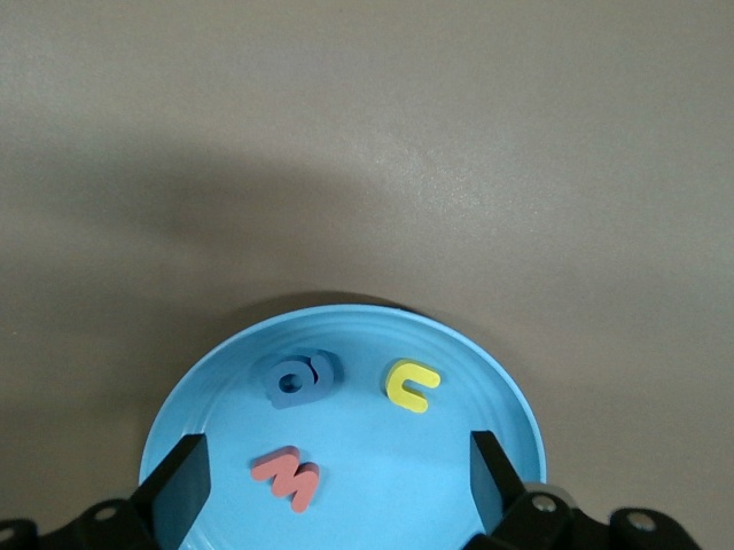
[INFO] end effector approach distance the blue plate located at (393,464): 64 millimetres.
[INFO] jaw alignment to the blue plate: 24 millimetres to the right / 47 millimetres down.
